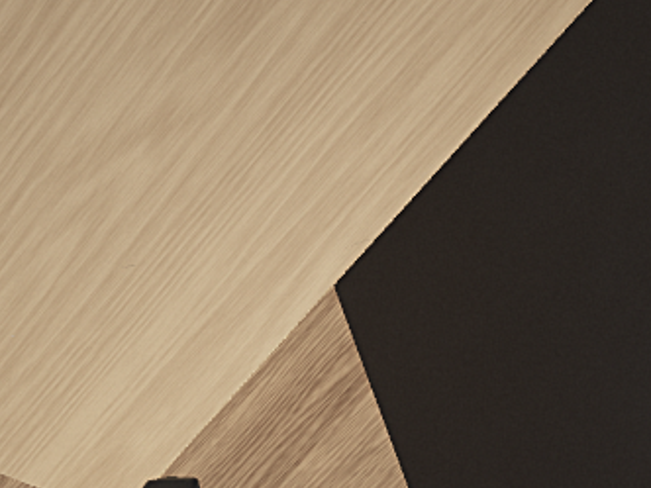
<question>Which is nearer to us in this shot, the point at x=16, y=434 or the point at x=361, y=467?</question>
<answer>point at x=16, y=434</answer>
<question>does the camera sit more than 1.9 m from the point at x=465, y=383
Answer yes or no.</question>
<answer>no</answer>
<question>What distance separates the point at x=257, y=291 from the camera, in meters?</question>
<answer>0.466</answer>
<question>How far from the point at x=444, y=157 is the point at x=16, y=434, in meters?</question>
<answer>0.271</answer>
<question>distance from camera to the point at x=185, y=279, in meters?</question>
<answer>0.454</answer>
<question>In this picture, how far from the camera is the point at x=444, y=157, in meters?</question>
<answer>0.447</answer>
